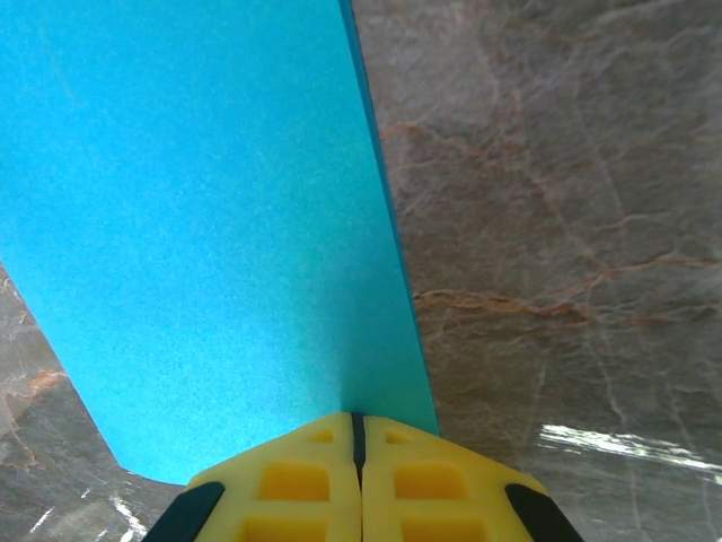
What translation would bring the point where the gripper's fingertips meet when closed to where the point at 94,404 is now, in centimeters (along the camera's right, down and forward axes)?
(-8.0, 0.5, 3.5)

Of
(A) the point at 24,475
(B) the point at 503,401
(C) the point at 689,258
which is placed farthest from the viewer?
(A) the point at 24,475

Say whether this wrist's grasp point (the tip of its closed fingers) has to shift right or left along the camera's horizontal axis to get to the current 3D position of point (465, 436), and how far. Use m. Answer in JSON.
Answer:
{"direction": "right", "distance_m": 0.018}

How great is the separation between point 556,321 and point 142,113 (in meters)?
0.070

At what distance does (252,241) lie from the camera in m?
0.073

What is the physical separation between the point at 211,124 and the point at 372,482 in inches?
2.24

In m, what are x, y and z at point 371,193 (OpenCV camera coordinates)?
(0.001, -0.010, 0.063)

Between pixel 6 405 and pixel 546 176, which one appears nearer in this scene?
pixel 546 176

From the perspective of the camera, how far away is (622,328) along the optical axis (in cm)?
6.1

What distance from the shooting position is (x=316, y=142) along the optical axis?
61 mm

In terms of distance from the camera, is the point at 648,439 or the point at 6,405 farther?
the point at 6,405

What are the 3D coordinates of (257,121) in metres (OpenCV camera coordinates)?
(-0.015, -0.020, 0.062)

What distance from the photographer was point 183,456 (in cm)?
12.0

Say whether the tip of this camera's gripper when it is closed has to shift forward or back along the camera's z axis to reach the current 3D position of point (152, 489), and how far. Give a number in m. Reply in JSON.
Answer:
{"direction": "forward", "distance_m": 0.055}

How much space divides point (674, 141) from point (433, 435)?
5.7cm

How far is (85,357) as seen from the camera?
11.3 centimetres

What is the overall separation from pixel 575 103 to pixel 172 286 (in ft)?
0.244

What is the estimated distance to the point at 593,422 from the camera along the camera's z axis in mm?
70

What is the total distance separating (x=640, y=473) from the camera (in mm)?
72

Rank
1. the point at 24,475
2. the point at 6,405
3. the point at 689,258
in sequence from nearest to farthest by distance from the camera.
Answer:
the point at 689,258 → the point at 6,405 → the point at 24,475

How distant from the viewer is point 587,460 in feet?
0.246

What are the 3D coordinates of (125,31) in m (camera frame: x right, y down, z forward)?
(-0.034, -0.034, 0.063)

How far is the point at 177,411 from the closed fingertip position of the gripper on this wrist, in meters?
0.049

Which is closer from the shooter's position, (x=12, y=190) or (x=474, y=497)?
(x=474, y=497)

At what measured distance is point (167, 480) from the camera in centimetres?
13.6

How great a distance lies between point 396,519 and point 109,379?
92 mm

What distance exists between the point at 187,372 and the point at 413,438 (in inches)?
2.08
